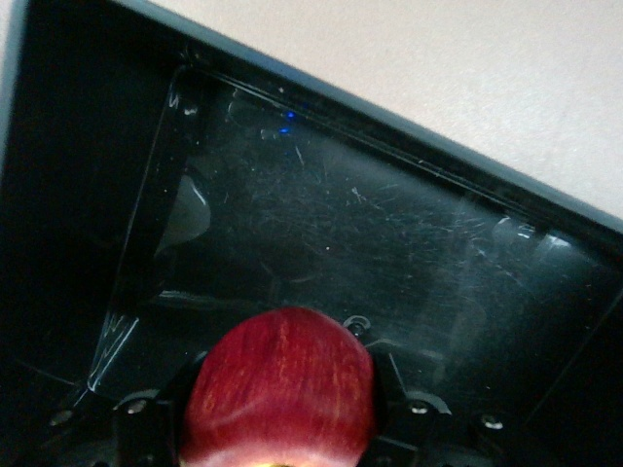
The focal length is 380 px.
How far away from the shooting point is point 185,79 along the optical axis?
191 millimetres

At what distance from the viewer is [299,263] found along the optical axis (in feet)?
0.74

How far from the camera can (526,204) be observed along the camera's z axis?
17.3 cm

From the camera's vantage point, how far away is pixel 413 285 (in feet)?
0.76

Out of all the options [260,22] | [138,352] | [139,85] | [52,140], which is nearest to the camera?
[52,140]

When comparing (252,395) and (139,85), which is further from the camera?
(139,85)

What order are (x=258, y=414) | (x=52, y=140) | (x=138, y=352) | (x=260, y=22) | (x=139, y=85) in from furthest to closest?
(x=138, y=352), (x=260, y=22), (x=139, y=85), (x=52, y=140), (x=258, y=414)

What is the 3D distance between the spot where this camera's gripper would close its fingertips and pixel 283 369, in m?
0.06

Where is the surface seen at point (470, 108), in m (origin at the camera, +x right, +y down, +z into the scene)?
(0.084, -0.069, 0.201)

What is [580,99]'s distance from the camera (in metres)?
0.20

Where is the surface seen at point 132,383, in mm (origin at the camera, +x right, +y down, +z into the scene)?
(-121, 97, 249)

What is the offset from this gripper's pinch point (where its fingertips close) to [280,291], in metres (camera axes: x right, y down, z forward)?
(-0.010, -0.029, 0.067)

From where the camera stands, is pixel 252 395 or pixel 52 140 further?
pixel 52 140

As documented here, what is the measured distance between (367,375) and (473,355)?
0.519 feet

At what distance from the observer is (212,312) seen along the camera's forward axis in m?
0.23

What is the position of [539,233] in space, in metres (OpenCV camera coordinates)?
(0.135, -0.002, 0.225)

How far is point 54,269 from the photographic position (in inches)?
6.15

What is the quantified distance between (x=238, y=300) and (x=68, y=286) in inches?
3.56

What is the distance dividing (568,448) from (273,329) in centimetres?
23.8

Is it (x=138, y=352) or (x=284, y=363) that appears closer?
(x=284, y=363)

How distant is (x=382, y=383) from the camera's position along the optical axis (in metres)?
0.13

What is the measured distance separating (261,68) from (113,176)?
0.11m

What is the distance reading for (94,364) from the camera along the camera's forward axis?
241 mm

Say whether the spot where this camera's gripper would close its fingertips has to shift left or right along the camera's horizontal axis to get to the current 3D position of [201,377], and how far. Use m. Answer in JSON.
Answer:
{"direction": "left", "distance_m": 0.026}

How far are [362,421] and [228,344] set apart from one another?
4.9 cm

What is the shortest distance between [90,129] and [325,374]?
123mm

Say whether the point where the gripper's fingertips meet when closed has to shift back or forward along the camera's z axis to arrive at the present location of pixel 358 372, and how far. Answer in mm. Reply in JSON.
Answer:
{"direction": "back", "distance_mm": 43}
